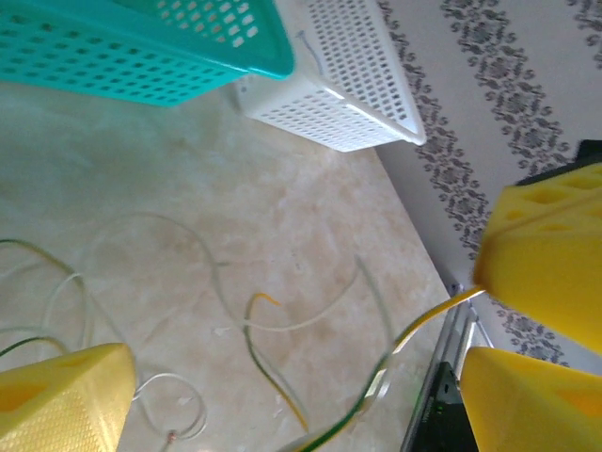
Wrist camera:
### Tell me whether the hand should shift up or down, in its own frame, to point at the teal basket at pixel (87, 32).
up

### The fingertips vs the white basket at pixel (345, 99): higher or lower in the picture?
lower

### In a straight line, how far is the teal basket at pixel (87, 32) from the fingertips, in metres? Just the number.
0.166

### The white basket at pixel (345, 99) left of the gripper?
no

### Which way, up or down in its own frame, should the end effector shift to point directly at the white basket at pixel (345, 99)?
up

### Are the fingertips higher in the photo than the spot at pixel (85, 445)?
yes

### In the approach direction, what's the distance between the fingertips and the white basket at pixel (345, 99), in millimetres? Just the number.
267

